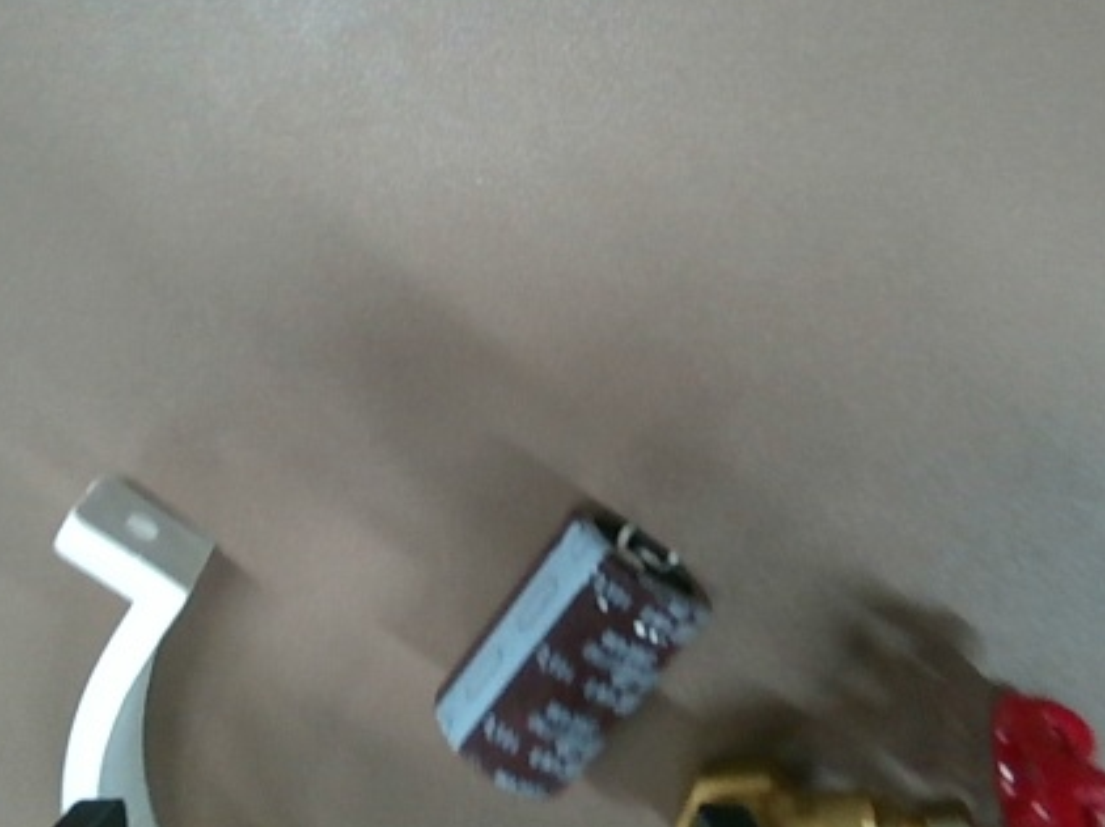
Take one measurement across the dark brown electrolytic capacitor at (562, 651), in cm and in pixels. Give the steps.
Real span ≈ 2.8 cm
Endpoints: (505, 607), (634, 706)
Apparent span = sqrt((634 - 505)^2 + (706 - 607)^2) = 163 px
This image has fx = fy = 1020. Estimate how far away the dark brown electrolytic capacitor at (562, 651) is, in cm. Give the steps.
Distance = focal length * real span / apparent span = 1020 * 2.8 / 163 = 17.5 cm
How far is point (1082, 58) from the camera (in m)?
0.163
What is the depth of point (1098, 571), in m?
0.185
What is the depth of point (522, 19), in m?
0.170
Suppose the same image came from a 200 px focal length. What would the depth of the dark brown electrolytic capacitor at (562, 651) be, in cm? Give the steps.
Distance = focal length * real span / apparent span = 200 * 2.8 / 163 = 3.4 cm
